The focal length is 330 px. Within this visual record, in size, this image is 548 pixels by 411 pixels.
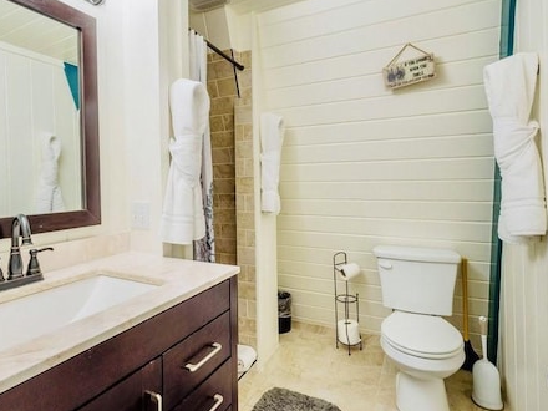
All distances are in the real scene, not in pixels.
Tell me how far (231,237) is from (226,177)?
1.44 ft

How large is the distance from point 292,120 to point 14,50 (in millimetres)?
1751

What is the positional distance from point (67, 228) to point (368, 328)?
2062mm

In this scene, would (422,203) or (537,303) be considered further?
(422,203)

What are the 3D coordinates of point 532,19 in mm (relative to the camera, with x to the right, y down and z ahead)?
(1046, -765, 1362)

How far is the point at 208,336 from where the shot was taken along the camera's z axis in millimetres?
1090

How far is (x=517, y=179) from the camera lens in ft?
4.39

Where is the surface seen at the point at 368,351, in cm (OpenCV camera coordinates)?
(62, 97, 233)

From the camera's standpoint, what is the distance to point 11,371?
1.84ft

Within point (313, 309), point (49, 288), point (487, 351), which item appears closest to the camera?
point (49, 288)

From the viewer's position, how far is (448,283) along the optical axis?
6.63ft

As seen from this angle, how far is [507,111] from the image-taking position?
1.37 m

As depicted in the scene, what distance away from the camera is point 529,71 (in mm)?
1315

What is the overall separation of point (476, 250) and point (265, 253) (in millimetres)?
1305

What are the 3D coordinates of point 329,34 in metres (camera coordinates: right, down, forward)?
(0.38, -1.22, 2.27)

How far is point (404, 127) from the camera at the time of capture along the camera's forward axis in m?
2.19

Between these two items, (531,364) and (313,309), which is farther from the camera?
(313,309)

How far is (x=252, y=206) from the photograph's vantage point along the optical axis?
2168 mm

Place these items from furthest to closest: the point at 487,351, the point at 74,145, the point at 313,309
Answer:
the point at 313,309 > the point at 487,351 > the point at 74,145

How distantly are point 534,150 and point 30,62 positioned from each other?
1.95 m

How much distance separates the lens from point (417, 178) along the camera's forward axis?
2.21m

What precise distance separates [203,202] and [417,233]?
143 centimetres
